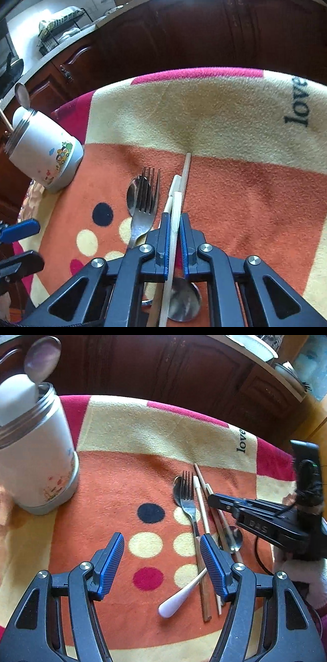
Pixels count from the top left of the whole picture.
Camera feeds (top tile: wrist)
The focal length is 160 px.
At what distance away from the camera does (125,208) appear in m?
0.15

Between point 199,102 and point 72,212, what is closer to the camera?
point 199,102

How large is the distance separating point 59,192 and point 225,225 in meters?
0.26

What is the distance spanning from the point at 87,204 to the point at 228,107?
197mm

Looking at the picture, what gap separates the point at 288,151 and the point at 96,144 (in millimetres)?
247

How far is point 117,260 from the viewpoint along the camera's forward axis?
0.233 ft

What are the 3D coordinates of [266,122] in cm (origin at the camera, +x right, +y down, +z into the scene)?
(8.8, -3.8, 11.1)

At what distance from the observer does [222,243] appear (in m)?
0.10

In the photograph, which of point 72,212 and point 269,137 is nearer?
point 269,137

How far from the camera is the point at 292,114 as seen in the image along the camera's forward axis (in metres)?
0.10

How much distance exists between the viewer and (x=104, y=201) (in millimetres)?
171

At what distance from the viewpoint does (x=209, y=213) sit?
0.12m

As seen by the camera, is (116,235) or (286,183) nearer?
(286,183)

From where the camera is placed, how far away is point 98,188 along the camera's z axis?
186 mm

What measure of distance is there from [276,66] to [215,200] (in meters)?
0.80

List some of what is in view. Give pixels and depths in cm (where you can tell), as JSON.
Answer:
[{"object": "pale chopstick", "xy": [177, 211], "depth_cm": 11.7}, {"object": "wooden stick", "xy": [0, 113]}]

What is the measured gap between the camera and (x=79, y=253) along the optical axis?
147 millimetres

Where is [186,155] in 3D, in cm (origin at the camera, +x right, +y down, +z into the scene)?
(2.2, -0.8, 15.2)
